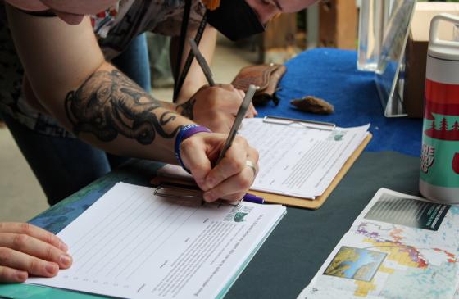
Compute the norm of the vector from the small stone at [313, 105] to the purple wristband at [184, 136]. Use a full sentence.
The straight-line distance between the small stone at [313, 105] and the purple wristband at [184, 136] is 0.29 metres.
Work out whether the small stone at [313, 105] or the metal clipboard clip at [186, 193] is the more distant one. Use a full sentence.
In terms of distance to the camera, between the small stone at [313, 105] and the metal clipboard clip at [186, 193] the larger belongs to the small stone.
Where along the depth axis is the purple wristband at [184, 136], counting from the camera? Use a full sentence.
Seen from the camera, the purple wristband at [184, 136] lies at a depth of 1.24 metres.
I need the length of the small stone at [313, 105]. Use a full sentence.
Measured along its longest side, the small stone at [313, 105] is about 0.07 metres.
